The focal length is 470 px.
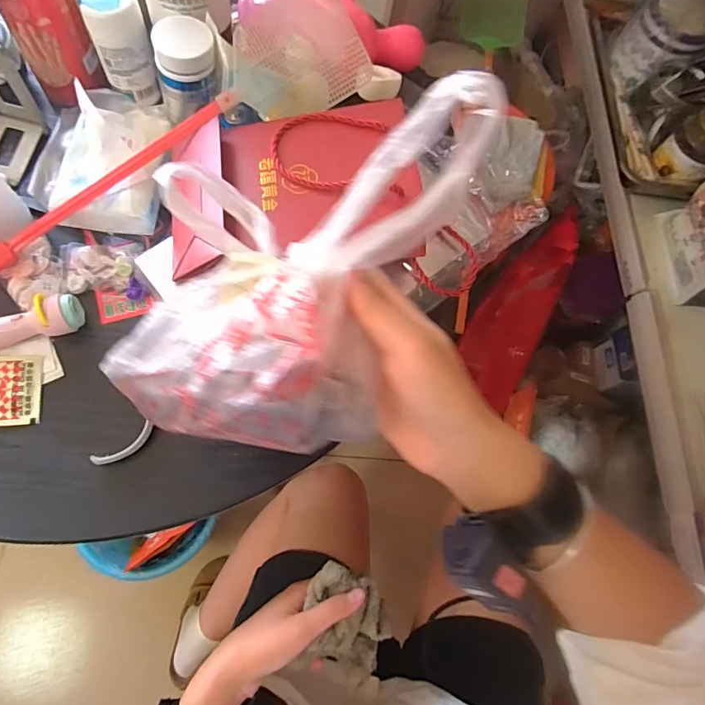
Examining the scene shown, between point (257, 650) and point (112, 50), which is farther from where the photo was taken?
point (112, 50)

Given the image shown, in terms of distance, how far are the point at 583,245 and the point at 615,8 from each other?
426 millimetres

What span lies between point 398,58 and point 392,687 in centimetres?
68.5

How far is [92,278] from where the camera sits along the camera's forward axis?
441mm

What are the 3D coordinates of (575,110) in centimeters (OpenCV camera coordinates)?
(47.0, -51.8, 108.7)

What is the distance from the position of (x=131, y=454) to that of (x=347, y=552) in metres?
0.41

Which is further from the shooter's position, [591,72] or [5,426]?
[591,72]

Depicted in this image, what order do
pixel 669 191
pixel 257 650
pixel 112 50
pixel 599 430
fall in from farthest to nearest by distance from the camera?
1. pixel 599 430
2. pixel 669 191
3. pixel 112 50
4. pixel 257 650

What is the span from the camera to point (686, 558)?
0.65 metres

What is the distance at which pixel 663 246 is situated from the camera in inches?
31.39

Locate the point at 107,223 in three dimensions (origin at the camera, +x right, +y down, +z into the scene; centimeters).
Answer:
(-23.8, -12.4, 43.8)

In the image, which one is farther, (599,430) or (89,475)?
(599,430)

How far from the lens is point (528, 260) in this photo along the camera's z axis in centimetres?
94.2

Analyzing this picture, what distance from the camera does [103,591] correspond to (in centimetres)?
106.0

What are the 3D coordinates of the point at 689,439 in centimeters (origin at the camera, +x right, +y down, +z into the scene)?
(45.2, 12.0, 68.4)

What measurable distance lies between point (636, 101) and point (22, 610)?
151.5cm

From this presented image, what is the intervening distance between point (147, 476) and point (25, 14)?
1.500ft

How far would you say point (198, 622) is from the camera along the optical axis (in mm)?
795

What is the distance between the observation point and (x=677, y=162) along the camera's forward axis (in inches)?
31.84

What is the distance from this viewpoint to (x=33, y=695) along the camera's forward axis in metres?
0.88

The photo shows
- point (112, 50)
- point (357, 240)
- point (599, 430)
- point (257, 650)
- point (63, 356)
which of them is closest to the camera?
point (357, 240)

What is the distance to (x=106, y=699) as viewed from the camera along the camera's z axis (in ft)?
3.21

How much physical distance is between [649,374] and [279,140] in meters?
0.64
